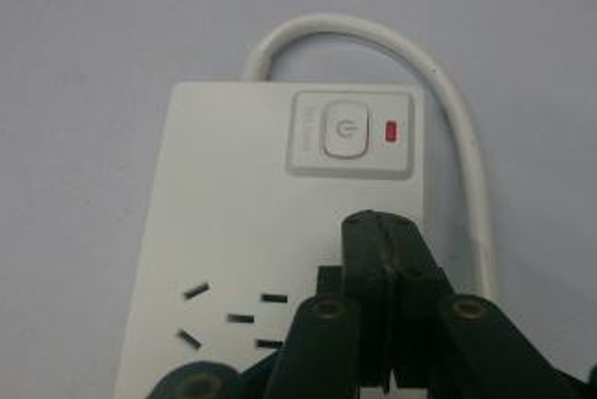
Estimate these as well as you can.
Q: Measured side to side, is the power button at (345,132) larger than 30 millimetres?
A: nope
Q: So how far away from us is the small red indicator at (392,123) in this picture?
A: 122 millimetres
